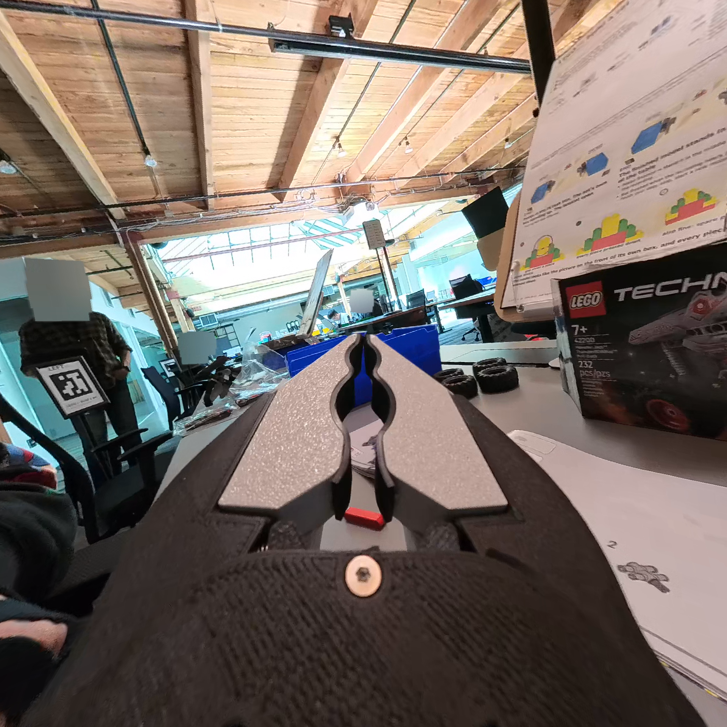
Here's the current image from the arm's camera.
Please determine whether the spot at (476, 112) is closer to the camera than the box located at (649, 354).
No.
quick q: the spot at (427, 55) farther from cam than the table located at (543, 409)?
Yes.
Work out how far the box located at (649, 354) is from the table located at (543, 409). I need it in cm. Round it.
13 cm.
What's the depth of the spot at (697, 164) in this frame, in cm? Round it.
30 cm.
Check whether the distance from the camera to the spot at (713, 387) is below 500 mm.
Yes.
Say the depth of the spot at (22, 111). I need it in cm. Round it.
270 cm.
